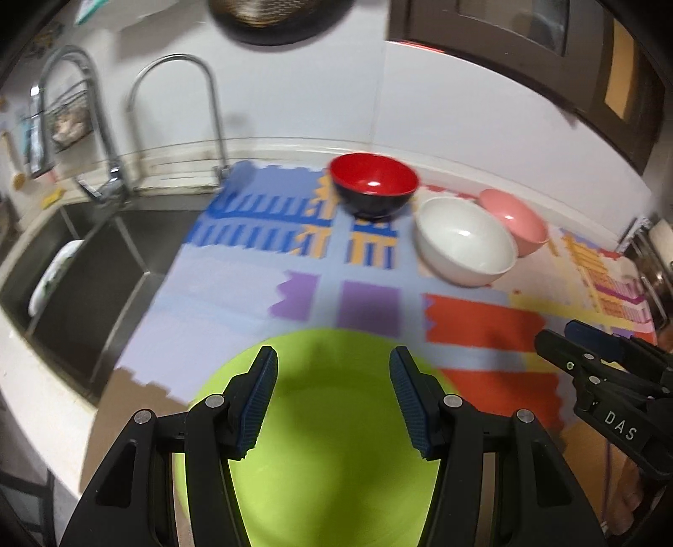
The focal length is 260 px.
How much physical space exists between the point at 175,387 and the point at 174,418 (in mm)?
146

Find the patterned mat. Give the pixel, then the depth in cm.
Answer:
(253, 295), 24.5 cm

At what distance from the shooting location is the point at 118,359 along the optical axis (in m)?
0.189

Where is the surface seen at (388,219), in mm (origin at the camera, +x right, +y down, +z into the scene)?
(73, -88, 332)

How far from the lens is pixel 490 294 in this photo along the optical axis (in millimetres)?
261

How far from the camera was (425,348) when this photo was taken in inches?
8.59

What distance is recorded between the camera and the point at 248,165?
14.59 inches

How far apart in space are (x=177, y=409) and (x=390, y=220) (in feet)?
1.059

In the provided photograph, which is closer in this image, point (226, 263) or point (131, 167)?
point (226, 263)

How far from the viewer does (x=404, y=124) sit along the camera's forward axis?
329mm

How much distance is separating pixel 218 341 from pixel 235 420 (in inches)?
6.33

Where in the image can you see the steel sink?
[105, 269]

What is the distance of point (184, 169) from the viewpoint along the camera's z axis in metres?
0.409

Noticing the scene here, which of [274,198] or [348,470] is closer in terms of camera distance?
[348,470]

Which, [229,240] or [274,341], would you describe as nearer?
[274,341]

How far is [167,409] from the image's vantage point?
165 mm

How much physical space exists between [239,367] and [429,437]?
145 millimetres

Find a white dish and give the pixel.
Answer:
(55,274)

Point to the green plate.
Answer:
[328, 455]

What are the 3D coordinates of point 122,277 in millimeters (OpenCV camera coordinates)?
(-290, -12, 268)

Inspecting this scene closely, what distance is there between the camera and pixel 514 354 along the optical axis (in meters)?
0.214
